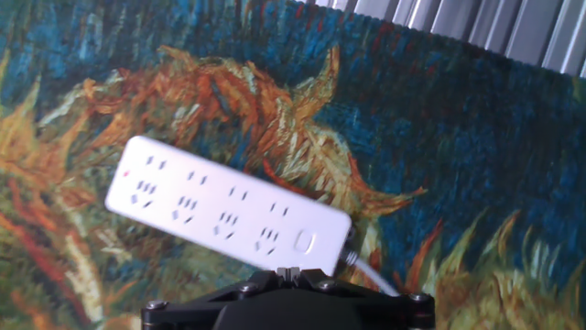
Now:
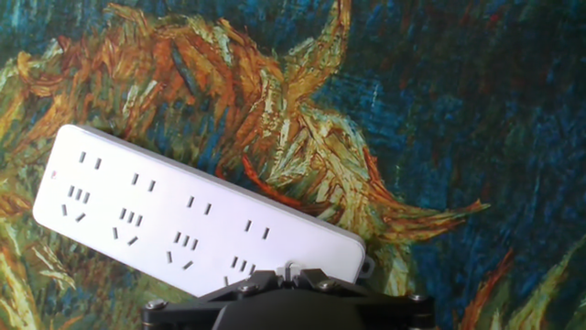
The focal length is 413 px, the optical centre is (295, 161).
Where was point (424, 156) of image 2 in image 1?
[387, 158]
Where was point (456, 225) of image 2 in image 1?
[407, 204]
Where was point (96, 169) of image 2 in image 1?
[160, 169]
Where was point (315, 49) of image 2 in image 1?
[315, 85]
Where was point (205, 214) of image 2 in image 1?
[242, 199]
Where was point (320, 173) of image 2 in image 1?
[318, 170]
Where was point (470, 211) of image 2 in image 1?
[415, 194]
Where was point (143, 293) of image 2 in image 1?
[187, 260]
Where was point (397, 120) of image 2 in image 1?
[369, 134]
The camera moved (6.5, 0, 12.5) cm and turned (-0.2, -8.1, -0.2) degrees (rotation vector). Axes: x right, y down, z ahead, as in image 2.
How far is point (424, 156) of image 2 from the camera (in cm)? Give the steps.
Same point in image 1: (387, 158)
Lens distortion: small
With the camera's turn undone = (387, 158) rotated by (0.2, 8.1, 0.2) degrees = (451, 157)
Disparity in x = 451 - 424 = 27 px
Pixels from centre = 451 - 295 = 156 px
Depth = (focal length * move right - pixels from centre * move ahead) / disparity = (413 * 6.5 - 156 * 12.5) / 27 = (2684.5 - 1950) / 27 = 734.5 / 27 = 27.2 cm
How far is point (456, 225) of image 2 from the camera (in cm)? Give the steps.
Same point in image 1: (407, 204)
Lens distortion: small
With the camera's turn undone = (407, 204) rotated by (0.2, 8.1, 0.2) degrees = (472, 205)
Disparity in y = 205 - 225 = -20 px
Pixels from centre = 205 - 161 = 44 px
Depth = (focal length * move down - pixels from centre * move ahead) / disparity = (413 * 0 - 44 * 12.5) / (-20) = (0 - 550) / (-20) = -550 / (-20) = 27.5 cm
